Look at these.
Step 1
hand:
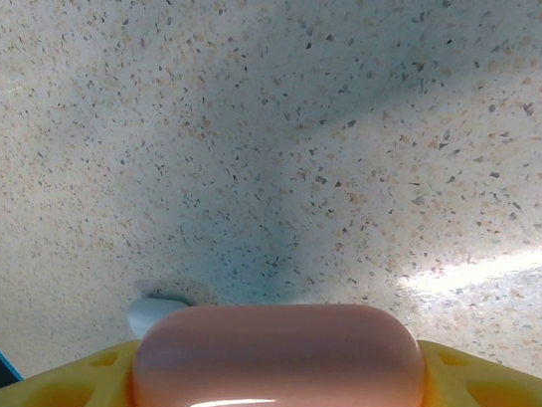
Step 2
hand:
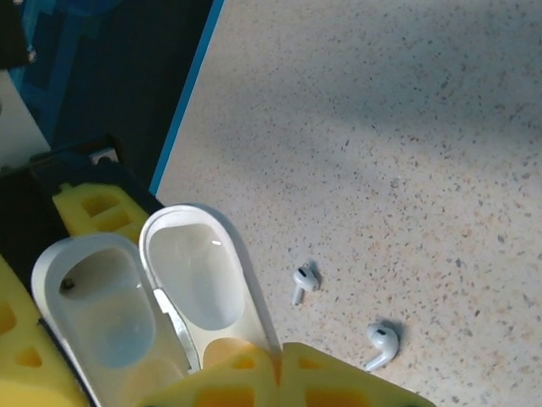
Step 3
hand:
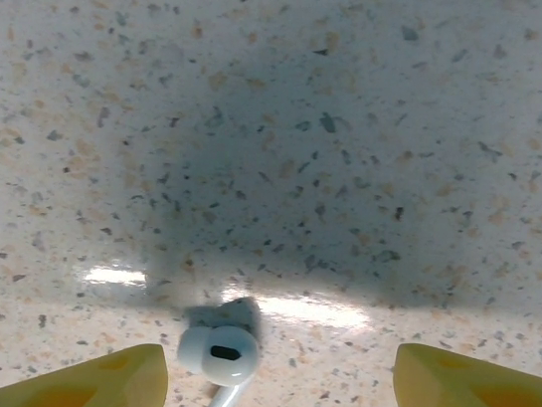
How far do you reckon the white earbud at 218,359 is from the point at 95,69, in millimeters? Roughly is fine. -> 77 millimetres
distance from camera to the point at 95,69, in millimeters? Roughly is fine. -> 92 millimetres
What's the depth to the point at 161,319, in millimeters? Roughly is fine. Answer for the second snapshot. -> 98 millimetres
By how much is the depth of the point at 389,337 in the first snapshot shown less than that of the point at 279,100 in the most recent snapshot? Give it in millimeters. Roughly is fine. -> 21 millimetres
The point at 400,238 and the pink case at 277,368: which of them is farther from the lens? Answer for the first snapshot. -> The point at 400,238
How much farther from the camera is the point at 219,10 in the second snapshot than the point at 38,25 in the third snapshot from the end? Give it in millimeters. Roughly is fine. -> 432 millimetres
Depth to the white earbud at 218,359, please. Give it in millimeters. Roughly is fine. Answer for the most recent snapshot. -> 98 millimetres
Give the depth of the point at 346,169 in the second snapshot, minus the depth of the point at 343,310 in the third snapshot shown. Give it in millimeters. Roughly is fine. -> 206 millimetres
